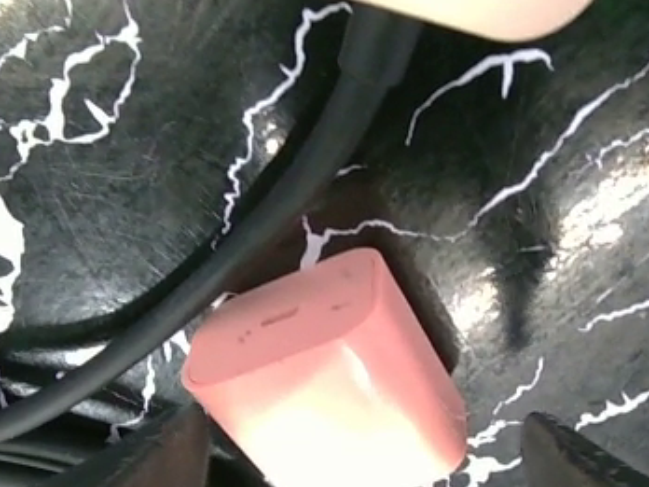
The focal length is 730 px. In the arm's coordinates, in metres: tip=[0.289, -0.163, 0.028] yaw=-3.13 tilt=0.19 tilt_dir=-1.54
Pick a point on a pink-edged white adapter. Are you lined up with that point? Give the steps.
Pink-edged white adapter: at (319, 370)
Going straight down, the gripper lands at: (364, 433)
Error right in the image: about -0.008 m
Error up in the image: about 0.025 m
Image right, in the arm's axes = (cos(yaw), sin(yaw)) = (cos(-3.13), sin(-3.13)) = (-1.000, -0.012)
Image up, in the arm's axes = (-sin(yaw), cos(yaw)) = (0.012, -1.000)
Move = error right * image right + error up * image up = -0.008 * (-1.000, -0.012) + 0.025 * (0.012, -1.000) = (0.008, -0.025) m
New position = tip + move = (0.289, -0.163) + (0.008, -0.025) = (0.297, -0.188) m
Distance to move = sqrt(0.008^2 + (-0.025)^2) = 0.026 m
Lined up (within 0.02 m)? 0.026 >= 0.02, so no
